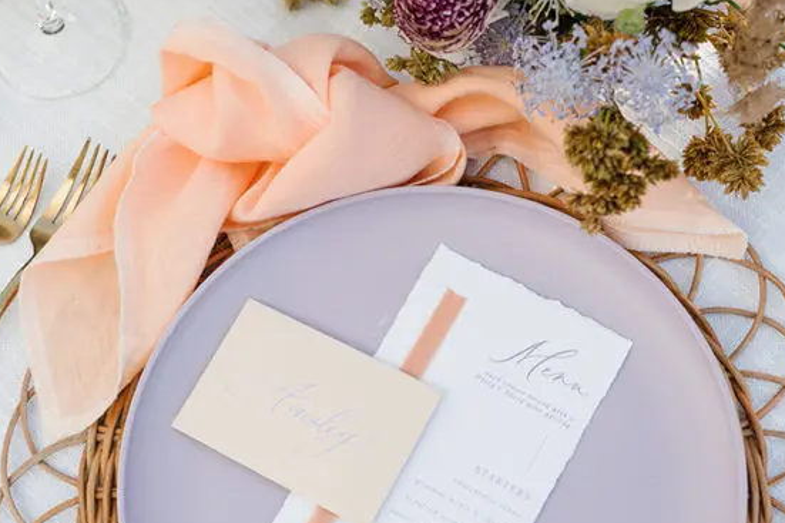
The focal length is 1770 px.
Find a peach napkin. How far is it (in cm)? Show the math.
Location: (258, 175)
Opposite edges: (24, 274), (684, 181)
Apparent size = sqrt((684 - 24)^2 + (274 - 181)^2) = 667 px
Actual size: about 30.3 cm
Depth = focal length * actual size / apparent size = 1770 * 30.3 / 667 = 80.4 cm
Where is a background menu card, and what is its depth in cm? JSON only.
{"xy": [429, 522], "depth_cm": 75.9}
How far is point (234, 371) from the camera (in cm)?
78.0
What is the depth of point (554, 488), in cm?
76.4
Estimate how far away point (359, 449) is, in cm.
76.4
